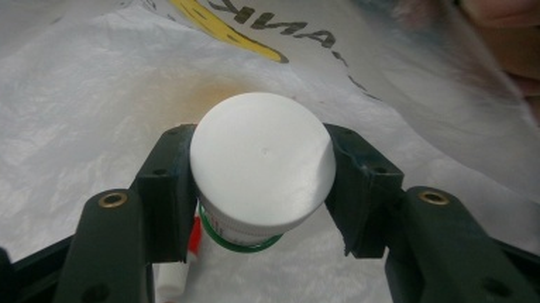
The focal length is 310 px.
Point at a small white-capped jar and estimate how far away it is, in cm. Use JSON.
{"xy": [262, 169], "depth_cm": 7.6}
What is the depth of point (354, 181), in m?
0.072
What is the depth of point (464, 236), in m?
0.054
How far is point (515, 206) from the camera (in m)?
0.219
